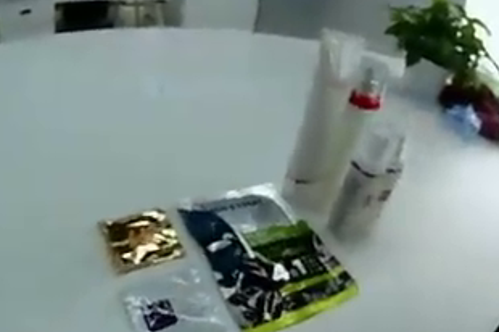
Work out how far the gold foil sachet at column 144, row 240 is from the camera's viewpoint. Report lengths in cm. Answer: Around 29.4 cm.
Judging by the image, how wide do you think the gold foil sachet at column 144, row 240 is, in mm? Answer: Around 62 mm.
